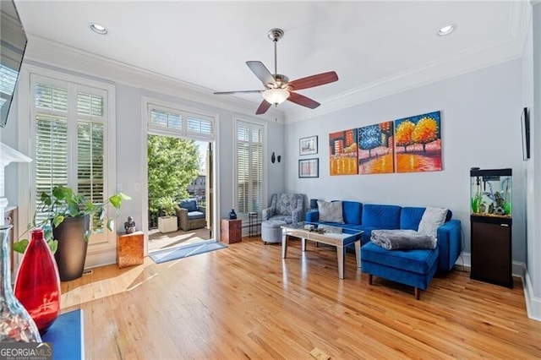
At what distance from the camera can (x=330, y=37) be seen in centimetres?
289

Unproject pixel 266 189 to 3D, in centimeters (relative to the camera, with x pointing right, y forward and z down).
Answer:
(-9, 576, 23)

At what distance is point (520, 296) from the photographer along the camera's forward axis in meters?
2.53

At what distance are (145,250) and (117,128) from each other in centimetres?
202

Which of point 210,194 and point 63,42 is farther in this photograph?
point 210,194

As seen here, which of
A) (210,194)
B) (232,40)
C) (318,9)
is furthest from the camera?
(210,194)

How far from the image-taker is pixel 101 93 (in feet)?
11.7

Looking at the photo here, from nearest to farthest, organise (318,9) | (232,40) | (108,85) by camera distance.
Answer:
(318,9) → (232,40) → (108,85)

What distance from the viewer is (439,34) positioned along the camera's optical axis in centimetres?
284

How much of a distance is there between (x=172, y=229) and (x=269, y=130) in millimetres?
3512

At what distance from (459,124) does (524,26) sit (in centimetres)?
119

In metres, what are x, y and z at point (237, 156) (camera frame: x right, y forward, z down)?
(-0.71, 5.26, -0.51)

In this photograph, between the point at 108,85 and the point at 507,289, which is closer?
the point at 507,289

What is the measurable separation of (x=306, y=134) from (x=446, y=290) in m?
3.88

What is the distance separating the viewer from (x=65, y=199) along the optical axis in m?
2.90

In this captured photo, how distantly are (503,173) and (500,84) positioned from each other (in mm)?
1246

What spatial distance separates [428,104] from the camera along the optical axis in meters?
3.71

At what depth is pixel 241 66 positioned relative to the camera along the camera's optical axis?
3605 mm

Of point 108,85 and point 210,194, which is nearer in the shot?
point 108,85

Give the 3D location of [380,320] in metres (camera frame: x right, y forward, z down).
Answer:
(0.98, 2.14, 1.26)

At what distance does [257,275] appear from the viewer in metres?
3.20

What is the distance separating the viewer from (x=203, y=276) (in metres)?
3.16

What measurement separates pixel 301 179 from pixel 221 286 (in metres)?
3.42
